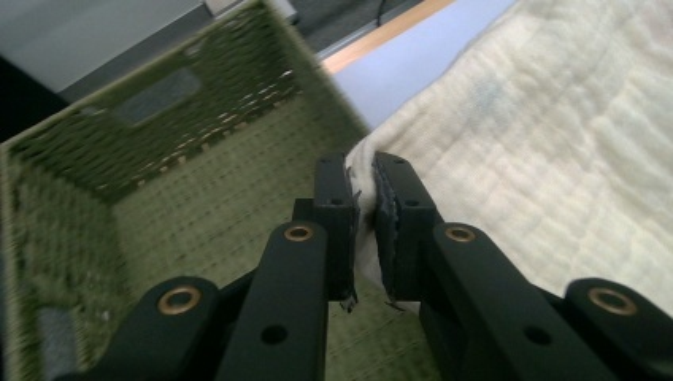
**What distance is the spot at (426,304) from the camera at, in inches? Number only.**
3.3

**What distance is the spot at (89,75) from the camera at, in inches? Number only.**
57.8

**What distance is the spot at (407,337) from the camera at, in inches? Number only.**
10.4

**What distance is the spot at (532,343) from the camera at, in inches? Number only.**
2.0

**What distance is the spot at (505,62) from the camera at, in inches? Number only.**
7.3

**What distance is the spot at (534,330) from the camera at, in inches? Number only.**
2.1

